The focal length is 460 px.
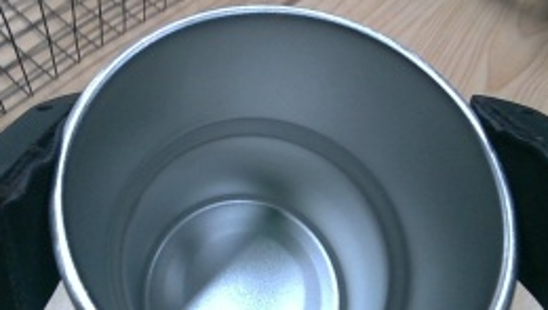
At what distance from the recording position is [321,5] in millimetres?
257

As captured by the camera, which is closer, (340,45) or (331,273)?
(340,45)

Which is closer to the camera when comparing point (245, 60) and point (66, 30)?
point (245, 60)

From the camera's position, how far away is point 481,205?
3.26 inches

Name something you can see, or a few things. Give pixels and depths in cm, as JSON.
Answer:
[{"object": "cup", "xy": [279, 190], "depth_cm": 11.8}]

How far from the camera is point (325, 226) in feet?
0.382

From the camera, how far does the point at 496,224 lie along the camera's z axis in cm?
7.9

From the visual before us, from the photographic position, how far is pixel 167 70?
0.292ft

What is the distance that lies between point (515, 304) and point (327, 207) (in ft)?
0.364

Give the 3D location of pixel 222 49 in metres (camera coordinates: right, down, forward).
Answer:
(-0.011, -0.022, 0.093)

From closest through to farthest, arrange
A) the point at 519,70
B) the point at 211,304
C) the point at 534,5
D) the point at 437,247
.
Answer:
the point at 437,247 → the point at 211,304 → the point at 519,70 → the point at 534,5

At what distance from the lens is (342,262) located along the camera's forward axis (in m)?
0.113

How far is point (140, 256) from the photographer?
0.342ft

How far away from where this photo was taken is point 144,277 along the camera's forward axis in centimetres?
10.7

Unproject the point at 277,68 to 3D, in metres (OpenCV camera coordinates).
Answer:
(0.001, -0.019, 0.098)

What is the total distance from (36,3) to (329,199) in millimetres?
195

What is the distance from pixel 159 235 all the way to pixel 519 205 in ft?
0.252

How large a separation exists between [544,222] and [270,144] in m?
0.057
